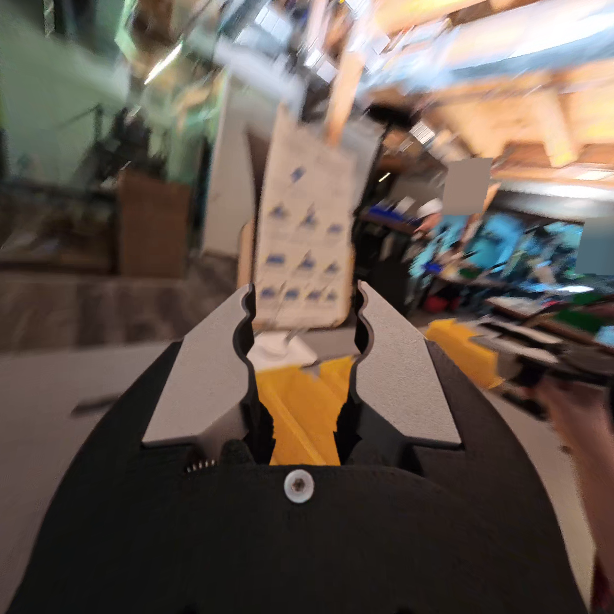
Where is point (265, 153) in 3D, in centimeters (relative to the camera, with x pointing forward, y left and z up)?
(55.2, 8.9, 33.0)

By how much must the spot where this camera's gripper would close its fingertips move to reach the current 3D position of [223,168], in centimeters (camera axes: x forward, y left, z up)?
(368.5, 125.0, 205.6)

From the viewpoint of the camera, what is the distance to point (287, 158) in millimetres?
556

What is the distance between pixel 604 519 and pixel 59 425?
0.741m

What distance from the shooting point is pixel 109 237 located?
8.967 ft

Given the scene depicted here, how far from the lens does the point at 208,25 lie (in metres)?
2.532

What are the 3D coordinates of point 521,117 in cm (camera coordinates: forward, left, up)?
(432.1, -360.2, 317.8)

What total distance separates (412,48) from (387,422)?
11.912 ft

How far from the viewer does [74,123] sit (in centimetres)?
490.5

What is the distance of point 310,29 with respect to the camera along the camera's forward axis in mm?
2570

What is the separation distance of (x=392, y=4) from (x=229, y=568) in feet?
11.915

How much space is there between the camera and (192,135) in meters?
4.123

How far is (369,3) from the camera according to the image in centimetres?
229.0

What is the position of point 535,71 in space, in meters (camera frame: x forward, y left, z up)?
(2.102, -1.867, 1.919)

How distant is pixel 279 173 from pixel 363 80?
3.675m

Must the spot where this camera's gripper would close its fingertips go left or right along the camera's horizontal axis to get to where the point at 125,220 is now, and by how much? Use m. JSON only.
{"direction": "left", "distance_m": 1.599}

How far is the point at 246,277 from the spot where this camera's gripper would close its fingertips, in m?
0.398

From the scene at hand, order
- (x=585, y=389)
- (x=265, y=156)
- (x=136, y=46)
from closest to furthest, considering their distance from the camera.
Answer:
(x=585, y=389) → (x=265, y=156) → (x=136, y=46)

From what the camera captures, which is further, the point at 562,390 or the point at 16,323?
the point at 16,323

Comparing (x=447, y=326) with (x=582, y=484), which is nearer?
(x=582, y=484)

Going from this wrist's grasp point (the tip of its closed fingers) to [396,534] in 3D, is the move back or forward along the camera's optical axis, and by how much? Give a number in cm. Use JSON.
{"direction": "back", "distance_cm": 10.9}

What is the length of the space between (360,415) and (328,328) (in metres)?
2.680

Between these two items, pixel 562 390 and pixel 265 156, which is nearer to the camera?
pixel 562 390

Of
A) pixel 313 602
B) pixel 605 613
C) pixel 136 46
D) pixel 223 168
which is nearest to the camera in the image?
pixel 313 602

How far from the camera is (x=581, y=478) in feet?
1.150

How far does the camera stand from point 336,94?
282.6cm

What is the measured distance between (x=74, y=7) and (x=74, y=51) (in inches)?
27.42
